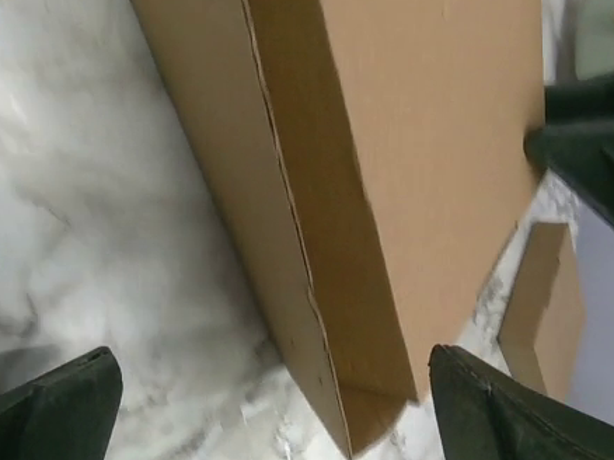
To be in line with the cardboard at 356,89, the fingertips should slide 0.022 metres right.
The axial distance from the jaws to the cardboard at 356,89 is 0.046 metres.
